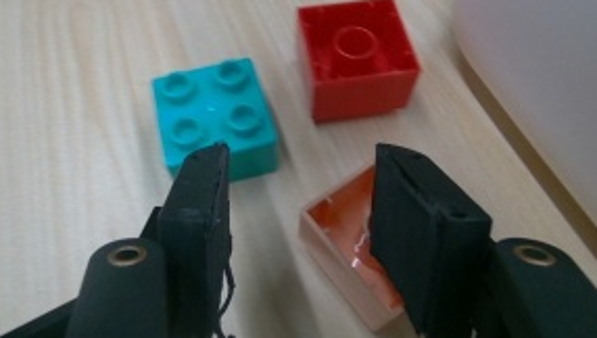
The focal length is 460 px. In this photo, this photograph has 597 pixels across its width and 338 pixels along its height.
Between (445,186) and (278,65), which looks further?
(278,65)

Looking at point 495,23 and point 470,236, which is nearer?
point 470,236

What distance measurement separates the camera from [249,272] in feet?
0.415

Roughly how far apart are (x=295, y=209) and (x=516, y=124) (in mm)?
70

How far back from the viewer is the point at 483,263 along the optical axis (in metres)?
0.075

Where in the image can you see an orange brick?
(343,249)

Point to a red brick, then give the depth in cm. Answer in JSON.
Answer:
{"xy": [357, 57], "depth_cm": 13.6}

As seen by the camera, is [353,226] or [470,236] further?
[353,226]

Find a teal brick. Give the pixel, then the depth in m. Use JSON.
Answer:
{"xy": [218, 117], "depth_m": 0.127}

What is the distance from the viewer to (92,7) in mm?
172

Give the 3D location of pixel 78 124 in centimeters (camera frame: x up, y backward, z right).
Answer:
(1.5, -14.7, -7.4)

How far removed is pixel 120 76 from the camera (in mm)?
156

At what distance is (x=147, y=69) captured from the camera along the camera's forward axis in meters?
0.158

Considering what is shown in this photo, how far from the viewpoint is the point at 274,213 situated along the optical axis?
0.134 m

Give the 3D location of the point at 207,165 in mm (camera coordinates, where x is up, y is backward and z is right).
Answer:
(1, -87, -18)

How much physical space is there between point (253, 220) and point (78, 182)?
57mm

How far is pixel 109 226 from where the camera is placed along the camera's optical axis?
13.1 cm

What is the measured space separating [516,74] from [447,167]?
0.033 metres

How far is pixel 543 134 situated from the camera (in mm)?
129

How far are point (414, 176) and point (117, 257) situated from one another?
0.053 m
